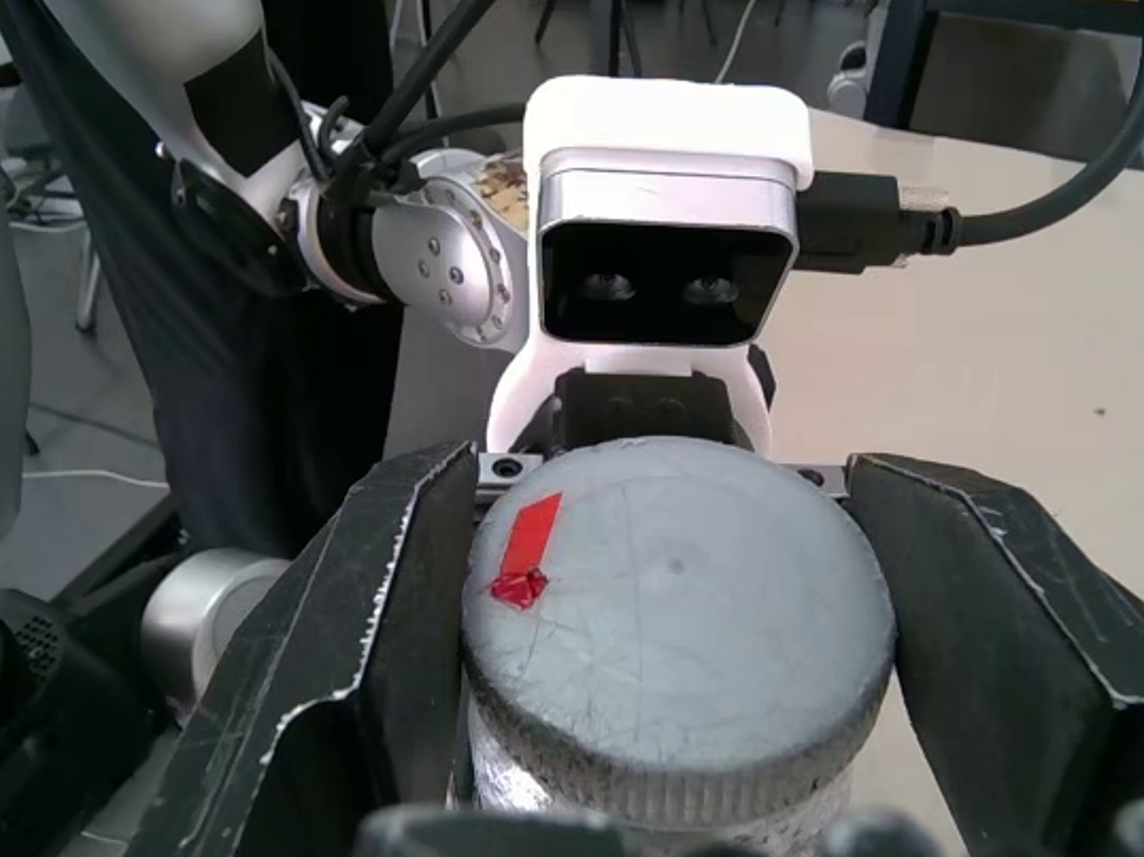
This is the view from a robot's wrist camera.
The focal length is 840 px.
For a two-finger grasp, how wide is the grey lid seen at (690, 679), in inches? around 1.7 in
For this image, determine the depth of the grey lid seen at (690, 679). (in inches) around 3.0 in
